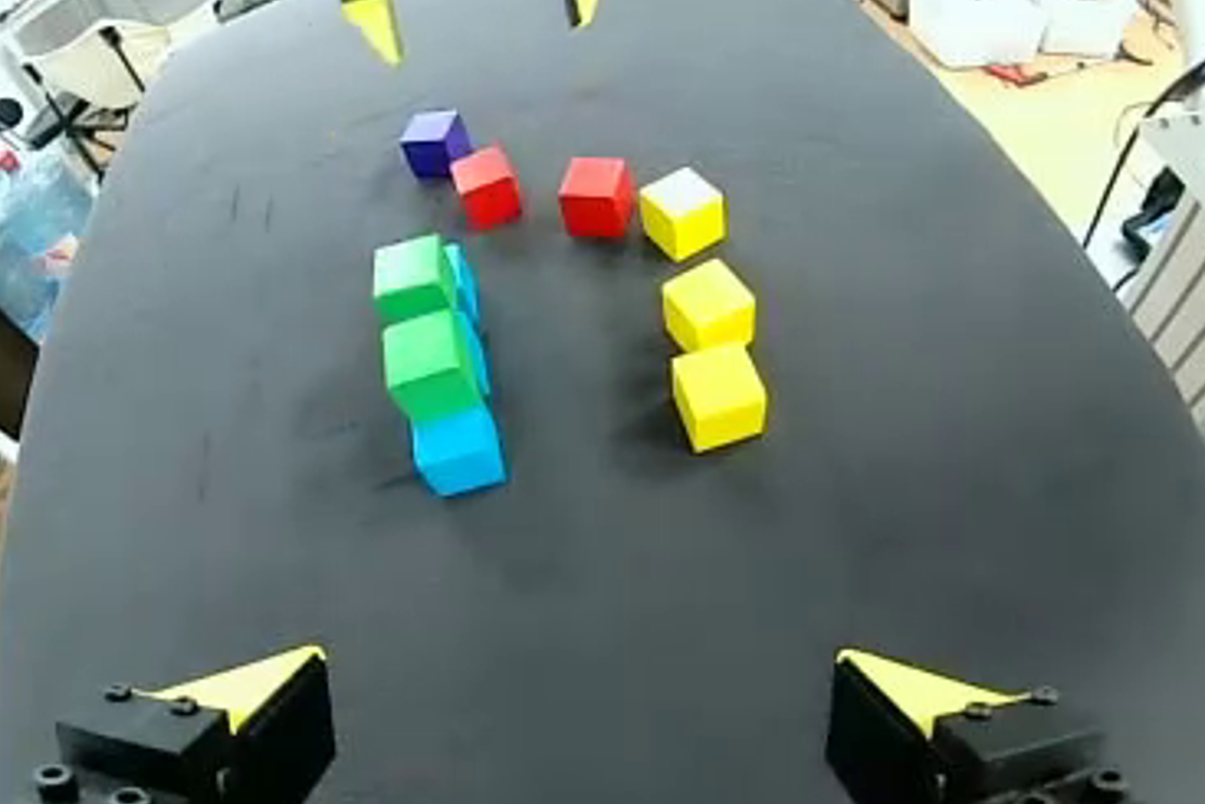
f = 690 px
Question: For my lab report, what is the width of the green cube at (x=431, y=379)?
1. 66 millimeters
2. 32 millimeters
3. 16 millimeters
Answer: 2

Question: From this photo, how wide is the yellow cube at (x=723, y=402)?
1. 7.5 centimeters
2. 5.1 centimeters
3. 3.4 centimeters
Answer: 3

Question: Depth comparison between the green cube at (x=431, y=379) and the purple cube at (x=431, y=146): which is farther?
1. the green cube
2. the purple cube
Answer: 2

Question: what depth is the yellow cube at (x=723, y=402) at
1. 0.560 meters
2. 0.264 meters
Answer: 2

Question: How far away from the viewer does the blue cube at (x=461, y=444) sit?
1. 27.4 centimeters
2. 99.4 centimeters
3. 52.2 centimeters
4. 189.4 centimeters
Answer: 1

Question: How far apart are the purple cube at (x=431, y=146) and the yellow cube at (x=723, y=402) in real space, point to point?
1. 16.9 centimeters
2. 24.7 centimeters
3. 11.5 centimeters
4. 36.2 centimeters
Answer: 2

